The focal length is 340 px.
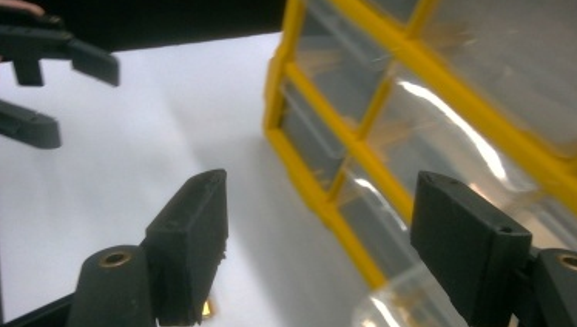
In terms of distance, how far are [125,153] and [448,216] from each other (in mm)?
373

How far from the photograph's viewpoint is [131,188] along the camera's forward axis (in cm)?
35.2

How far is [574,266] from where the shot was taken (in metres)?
0.062

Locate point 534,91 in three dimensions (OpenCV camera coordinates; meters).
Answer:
(0.127, -0.037, 0.172)

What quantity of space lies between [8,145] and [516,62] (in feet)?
1.498

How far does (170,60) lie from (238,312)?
1.228 feet

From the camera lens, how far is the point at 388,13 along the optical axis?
0.770 ft

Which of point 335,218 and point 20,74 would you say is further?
point 335,218

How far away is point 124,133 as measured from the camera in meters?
0.396

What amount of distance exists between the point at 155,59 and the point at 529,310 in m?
0.529

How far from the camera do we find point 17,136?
0.204 metres

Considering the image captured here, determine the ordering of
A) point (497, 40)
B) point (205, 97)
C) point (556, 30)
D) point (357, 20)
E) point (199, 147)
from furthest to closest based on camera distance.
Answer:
point (205, 97)
point (199, 147)
point (357, 20)
point (497, 40)
point (556, 30)

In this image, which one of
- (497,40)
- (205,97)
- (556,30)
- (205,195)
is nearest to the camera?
(205,195)

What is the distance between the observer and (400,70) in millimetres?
229

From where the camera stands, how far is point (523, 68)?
0.572 feet

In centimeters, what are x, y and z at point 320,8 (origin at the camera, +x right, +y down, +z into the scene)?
(2.6, -12.5, 27.3)

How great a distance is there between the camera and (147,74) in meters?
0.471

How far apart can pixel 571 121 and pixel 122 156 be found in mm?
388

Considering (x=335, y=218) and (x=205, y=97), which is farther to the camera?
(x=205, y=97)

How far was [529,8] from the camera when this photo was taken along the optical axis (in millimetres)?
168

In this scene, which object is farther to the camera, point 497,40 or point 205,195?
point 497,40

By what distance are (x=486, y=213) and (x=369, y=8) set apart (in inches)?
8.27

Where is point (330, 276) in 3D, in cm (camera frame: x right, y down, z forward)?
(4.2, 11.4, 33.3)
